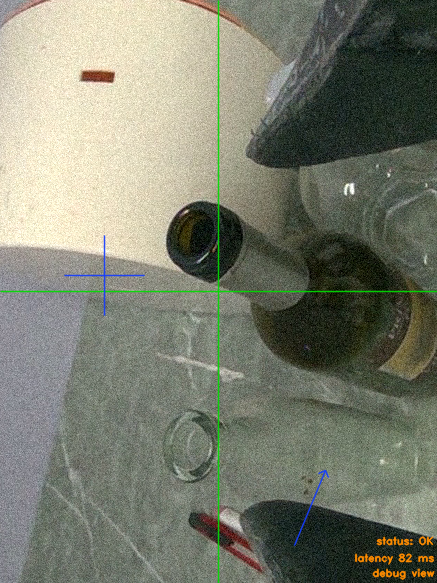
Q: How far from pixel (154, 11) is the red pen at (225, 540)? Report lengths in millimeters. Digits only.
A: 405
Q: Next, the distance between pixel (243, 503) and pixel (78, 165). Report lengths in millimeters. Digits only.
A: 312
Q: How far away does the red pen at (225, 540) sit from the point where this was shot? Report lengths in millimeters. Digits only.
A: 499
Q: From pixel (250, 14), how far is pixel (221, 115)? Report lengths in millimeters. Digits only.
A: 313
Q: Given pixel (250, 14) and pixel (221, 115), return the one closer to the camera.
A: pixel (221, 115)
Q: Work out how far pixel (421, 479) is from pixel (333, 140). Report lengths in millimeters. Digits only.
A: 369
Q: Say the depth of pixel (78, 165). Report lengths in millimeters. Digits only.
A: 354
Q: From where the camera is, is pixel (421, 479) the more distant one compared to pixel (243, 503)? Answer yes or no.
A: no
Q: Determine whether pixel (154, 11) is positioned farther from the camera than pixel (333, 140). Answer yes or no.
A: yes
